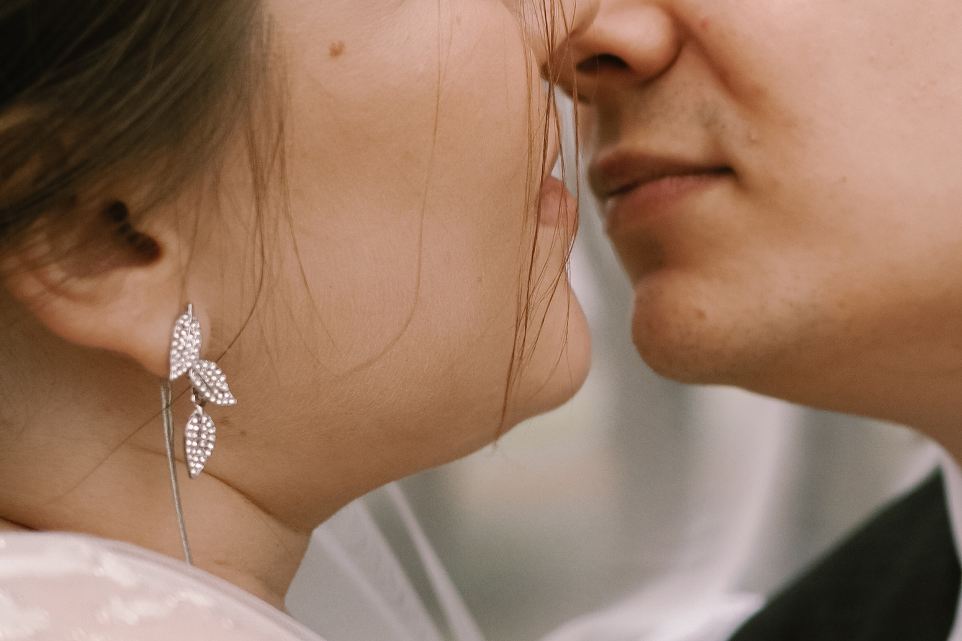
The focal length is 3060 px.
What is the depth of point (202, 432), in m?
0.620
